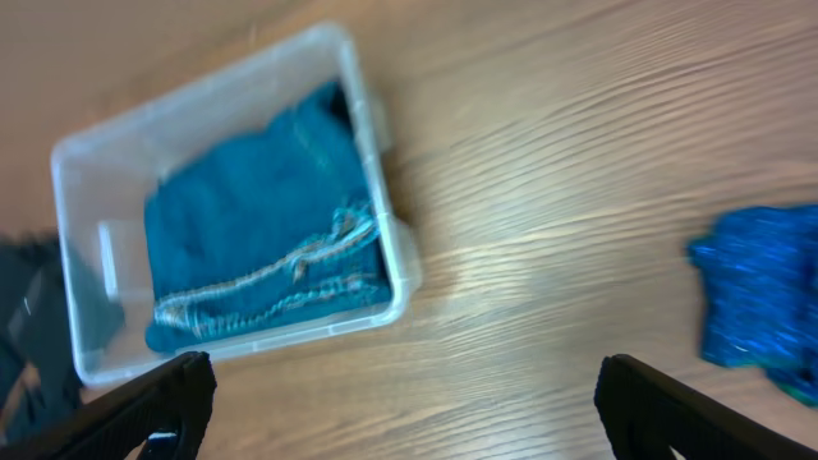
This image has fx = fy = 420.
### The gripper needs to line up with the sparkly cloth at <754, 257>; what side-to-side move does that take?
Right: 30.1 cm

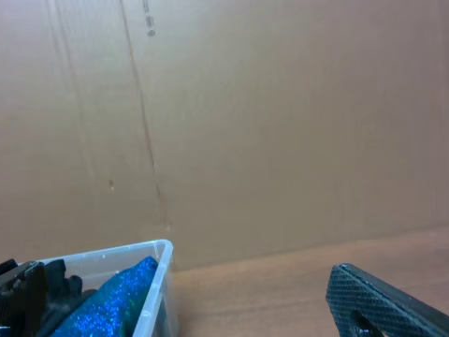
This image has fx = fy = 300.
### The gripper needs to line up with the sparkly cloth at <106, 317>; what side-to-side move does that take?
Left: 9.1 cm

